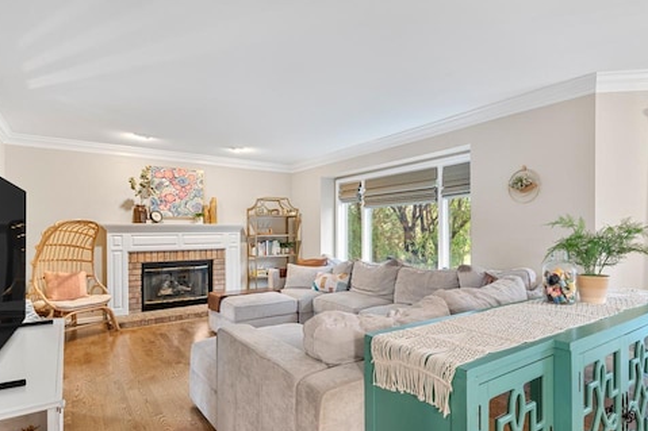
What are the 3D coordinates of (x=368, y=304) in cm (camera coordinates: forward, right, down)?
(379, 46, 91)

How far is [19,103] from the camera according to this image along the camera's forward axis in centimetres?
373

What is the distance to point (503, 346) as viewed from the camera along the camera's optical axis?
114 cm

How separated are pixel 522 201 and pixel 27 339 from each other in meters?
3.52

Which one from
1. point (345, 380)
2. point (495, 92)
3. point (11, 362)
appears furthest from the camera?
point (495, 92)

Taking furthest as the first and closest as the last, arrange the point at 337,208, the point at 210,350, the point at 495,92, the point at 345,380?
the point at 337,208 → the point at 495,92 → the point at 210,350 → the point at 345,380

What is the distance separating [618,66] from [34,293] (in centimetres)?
595

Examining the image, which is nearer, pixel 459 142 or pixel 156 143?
pixel 459 142

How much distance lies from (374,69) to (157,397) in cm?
284

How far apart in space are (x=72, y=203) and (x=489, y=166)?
502cm

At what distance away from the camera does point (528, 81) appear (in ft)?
9.44

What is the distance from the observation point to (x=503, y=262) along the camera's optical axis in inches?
131

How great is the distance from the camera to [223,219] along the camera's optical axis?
6178 mm

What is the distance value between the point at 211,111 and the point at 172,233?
7.96 ft

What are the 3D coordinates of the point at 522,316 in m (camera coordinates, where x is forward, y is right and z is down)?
(1.51, 0.83, 0.42)

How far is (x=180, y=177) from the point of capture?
5.79 m

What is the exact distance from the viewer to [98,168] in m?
5.33

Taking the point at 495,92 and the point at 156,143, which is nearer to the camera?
the point at 495,92

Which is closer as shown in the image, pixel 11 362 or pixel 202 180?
pixel 11 362

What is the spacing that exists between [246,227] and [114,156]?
2020 millimetres

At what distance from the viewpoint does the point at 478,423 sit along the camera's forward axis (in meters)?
0.97

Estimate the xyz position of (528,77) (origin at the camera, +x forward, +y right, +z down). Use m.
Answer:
(2.80, 1.54, -1.04)

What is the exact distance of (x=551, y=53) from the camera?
2411mm
